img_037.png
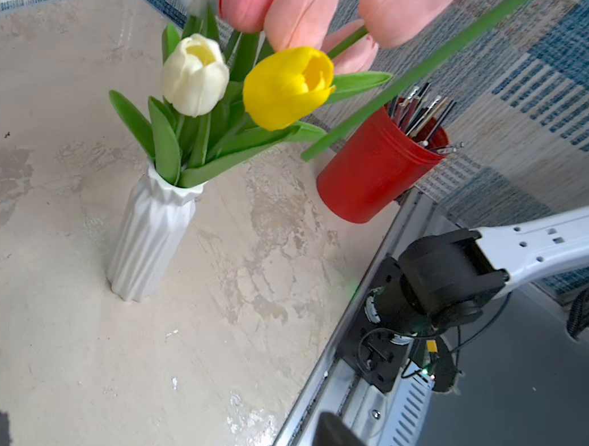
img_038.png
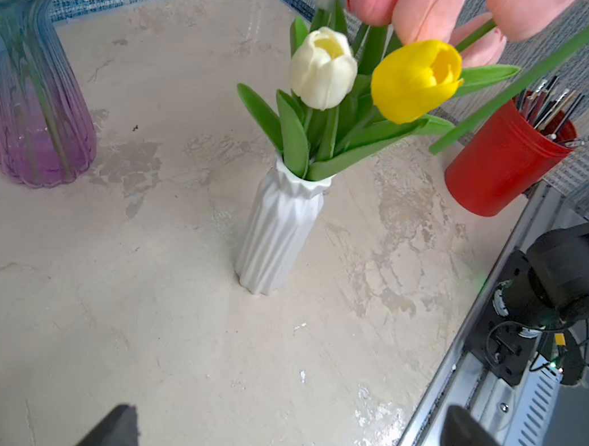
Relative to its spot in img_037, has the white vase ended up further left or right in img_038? right
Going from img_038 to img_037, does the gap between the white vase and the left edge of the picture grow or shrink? shrink
